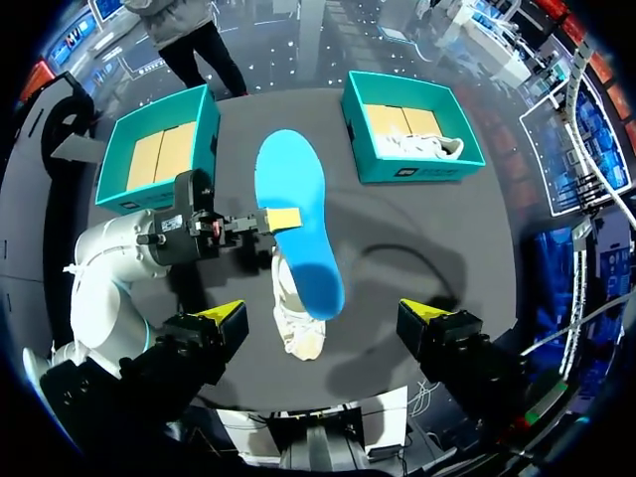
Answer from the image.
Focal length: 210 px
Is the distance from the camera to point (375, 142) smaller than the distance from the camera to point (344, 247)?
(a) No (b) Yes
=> b
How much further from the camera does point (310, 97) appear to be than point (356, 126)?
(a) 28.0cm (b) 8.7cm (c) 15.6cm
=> b
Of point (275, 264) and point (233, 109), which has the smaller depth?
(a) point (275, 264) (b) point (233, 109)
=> a
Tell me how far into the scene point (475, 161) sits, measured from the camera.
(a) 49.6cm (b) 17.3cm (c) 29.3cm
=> a
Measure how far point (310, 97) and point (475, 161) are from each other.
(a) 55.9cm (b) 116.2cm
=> a
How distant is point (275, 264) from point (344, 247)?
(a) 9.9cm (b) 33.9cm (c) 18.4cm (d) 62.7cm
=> c
